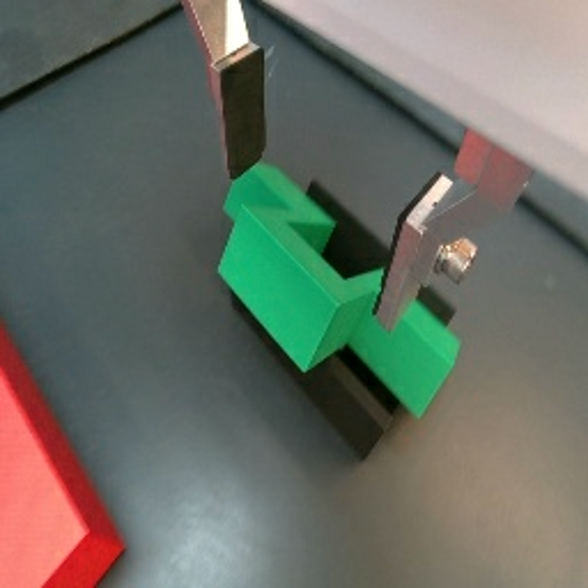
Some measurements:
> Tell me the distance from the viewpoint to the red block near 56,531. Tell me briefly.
Looks like 0.150 m.
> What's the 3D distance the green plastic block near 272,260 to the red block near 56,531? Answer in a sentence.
It comes to 0.127 m.
